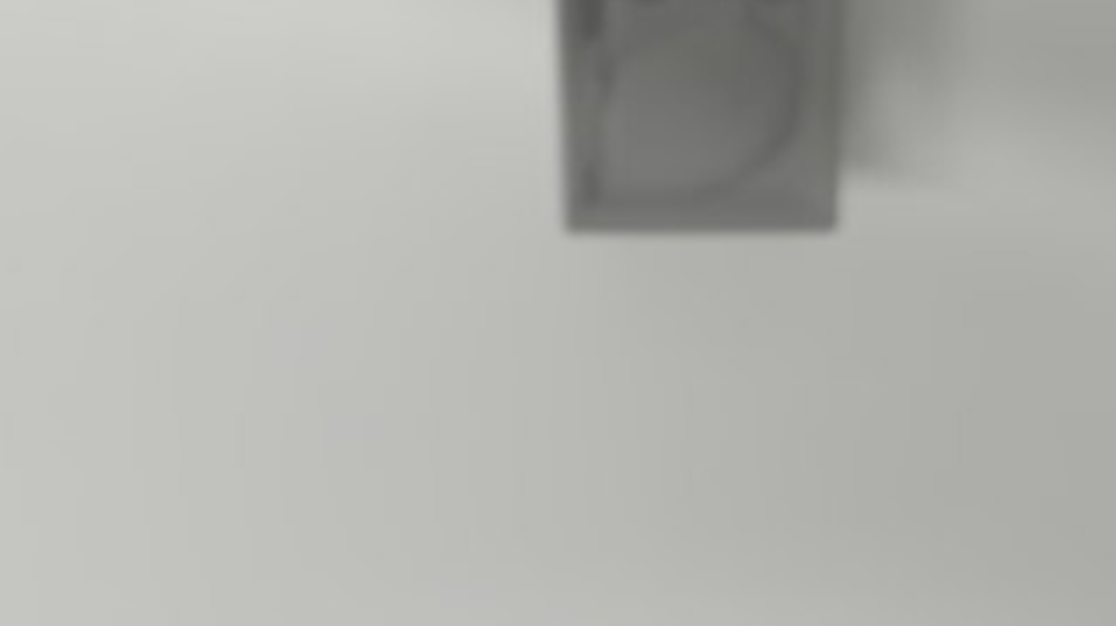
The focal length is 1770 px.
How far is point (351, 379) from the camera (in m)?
0.408
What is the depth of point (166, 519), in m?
0.419
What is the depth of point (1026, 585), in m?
0.419
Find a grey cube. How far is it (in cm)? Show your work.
Location: (701, 29)
Opposite edges: (564, 78), (837, 78)
Span in the image = 837 − 564 = 273 px
Actual span ≈ 5.2 cm
Depth = focal length × actual span / span in the image = 1770 × 5.2 / 273 = 33.7 cm
